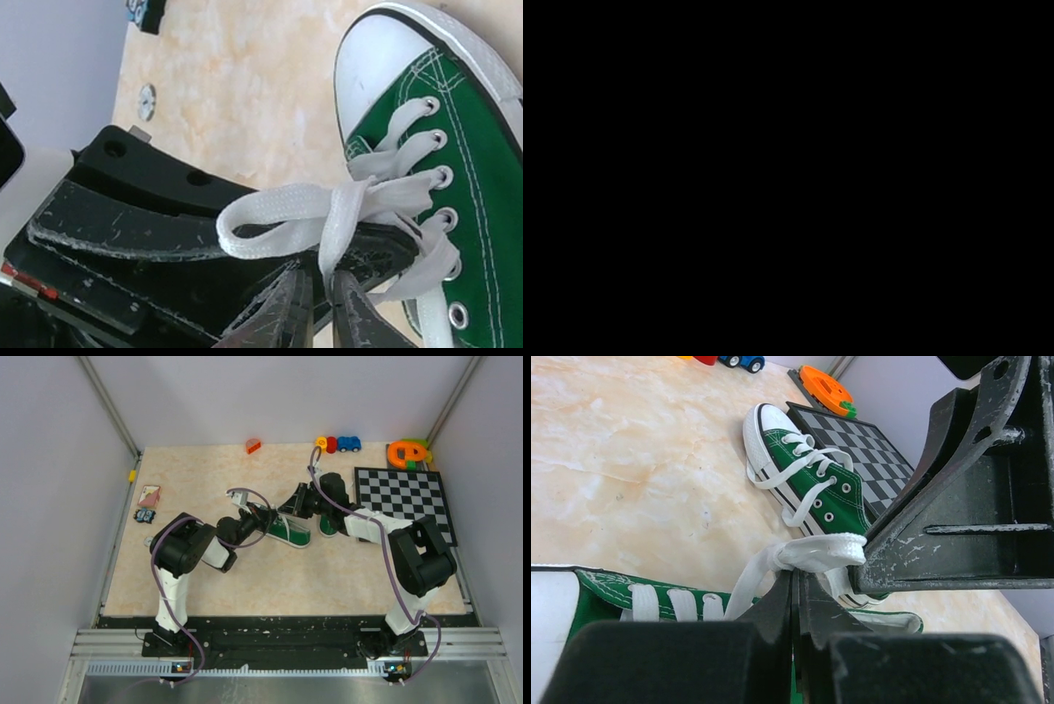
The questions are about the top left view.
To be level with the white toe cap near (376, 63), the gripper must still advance 12.3 centimetres.
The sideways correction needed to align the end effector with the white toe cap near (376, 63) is 2.4 centimetres to the right.
